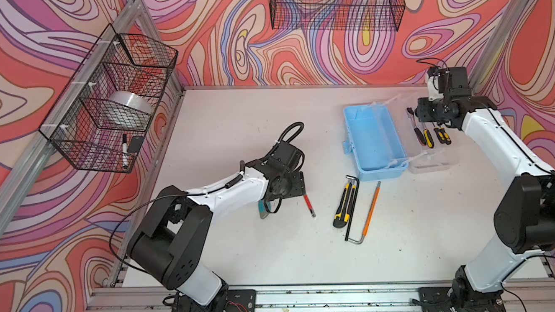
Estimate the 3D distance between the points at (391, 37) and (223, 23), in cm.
60.2
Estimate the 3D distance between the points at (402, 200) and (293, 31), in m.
0.675
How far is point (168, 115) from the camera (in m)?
1.196
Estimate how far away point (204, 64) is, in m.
1.181
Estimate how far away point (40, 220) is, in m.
0.627
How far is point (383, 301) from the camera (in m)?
0.766
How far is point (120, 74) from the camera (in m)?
0.778
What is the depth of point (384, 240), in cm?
85.8
